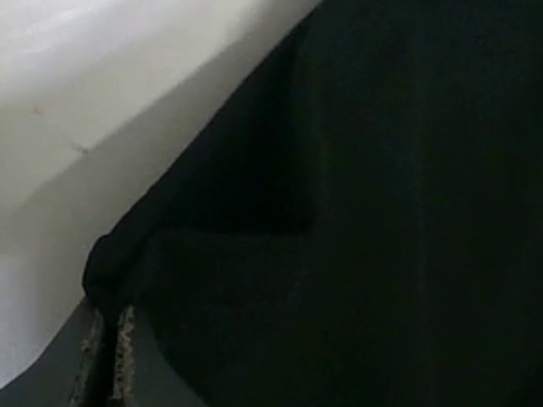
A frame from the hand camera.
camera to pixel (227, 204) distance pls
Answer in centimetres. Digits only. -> 18.1
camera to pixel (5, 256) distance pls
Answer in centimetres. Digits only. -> 15.6
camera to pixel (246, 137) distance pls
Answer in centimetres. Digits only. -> 17.8
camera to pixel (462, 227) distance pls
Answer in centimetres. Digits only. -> 22.4
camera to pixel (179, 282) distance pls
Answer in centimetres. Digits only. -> 17.6
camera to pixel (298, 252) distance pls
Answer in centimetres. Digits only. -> 19.1
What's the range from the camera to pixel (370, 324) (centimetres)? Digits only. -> 20.6
